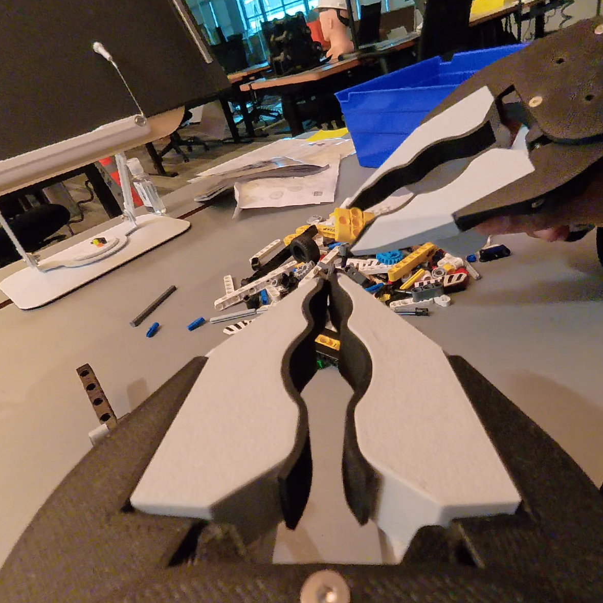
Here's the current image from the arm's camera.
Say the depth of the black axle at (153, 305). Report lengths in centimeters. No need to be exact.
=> 40cm
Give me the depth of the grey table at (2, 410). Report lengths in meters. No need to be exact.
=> 0.33m
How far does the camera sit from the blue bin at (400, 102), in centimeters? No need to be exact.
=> 48cm
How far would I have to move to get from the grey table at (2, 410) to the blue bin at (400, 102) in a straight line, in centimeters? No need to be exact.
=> 49cm
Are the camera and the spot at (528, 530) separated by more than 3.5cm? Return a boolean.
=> true
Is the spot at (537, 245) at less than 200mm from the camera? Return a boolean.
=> false
